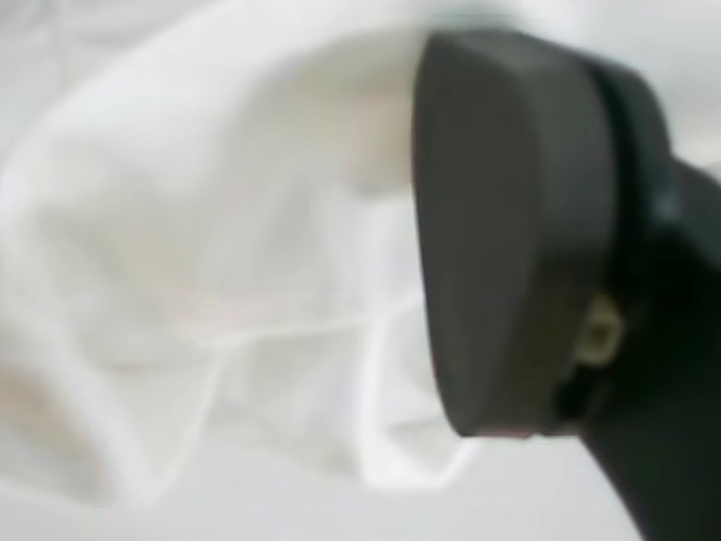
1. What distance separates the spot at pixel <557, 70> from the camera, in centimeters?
8.8 cm
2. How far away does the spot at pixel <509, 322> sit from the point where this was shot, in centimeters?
8.8 cm
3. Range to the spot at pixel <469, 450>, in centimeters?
19.0 cm
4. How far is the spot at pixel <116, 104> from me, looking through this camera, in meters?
0.146 m
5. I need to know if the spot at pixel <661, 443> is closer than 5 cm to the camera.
No
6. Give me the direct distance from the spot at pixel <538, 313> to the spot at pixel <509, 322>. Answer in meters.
0.003 m
